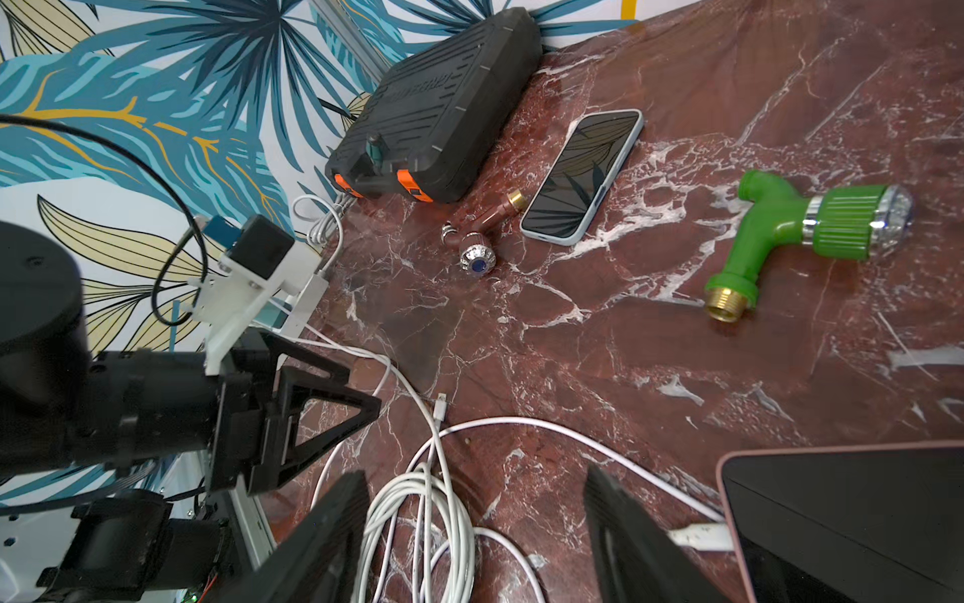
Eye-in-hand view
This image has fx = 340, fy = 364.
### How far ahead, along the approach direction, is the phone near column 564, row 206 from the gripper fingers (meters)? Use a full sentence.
In the pointing direction, the distance still to close between the jaws and the phone near column 564, row 206 is 0.282m.

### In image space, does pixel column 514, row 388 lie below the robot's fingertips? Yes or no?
No.

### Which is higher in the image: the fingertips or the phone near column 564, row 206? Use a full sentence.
In the image, the phone near column 564, row 206 appears higher than the fingertips.

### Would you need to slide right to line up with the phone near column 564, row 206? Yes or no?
Yes

